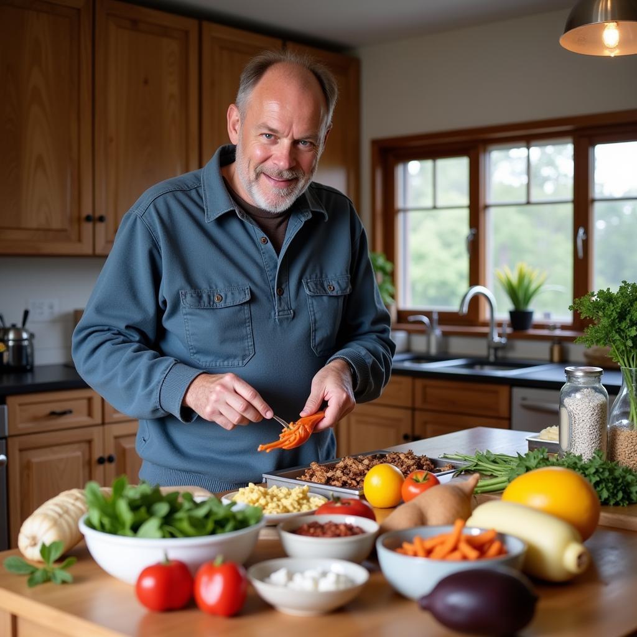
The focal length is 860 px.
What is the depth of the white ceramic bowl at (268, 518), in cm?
146.2
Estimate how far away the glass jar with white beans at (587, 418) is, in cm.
191.4
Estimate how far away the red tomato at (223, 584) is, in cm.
110.7
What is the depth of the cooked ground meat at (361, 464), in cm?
184.8
